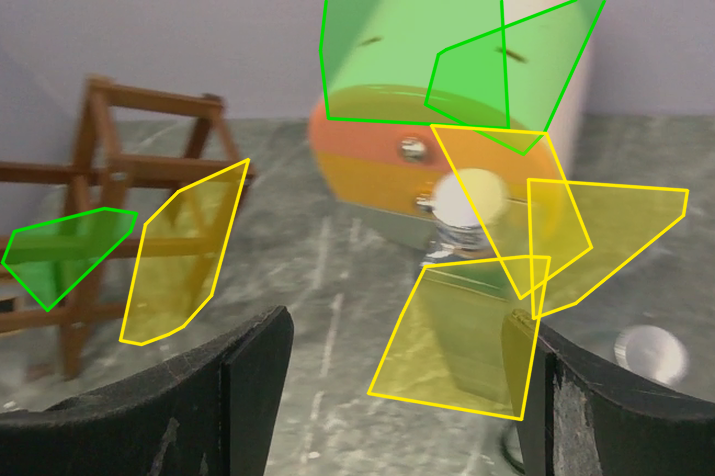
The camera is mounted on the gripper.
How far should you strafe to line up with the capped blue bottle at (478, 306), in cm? 4.0cm to the right
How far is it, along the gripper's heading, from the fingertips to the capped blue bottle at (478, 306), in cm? around 6.3cm
